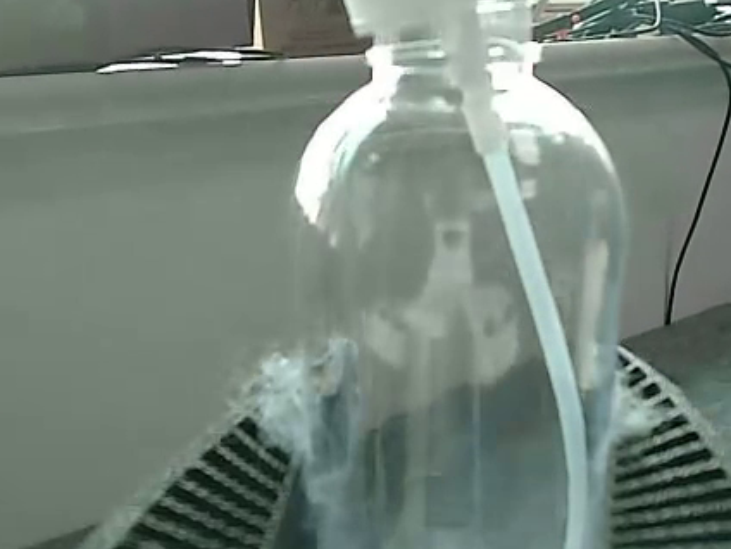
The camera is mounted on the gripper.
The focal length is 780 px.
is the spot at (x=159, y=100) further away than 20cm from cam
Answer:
Yep.
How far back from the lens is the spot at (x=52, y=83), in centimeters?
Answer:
40.1cm.
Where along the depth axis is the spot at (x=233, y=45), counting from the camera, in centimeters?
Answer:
43.7cm.
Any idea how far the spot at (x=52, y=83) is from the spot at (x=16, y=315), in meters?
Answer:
0.132m.
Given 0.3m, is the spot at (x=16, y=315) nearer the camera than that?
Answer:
Nope.
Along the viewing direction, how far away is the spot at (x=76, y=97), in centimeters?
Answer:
40.9cm.
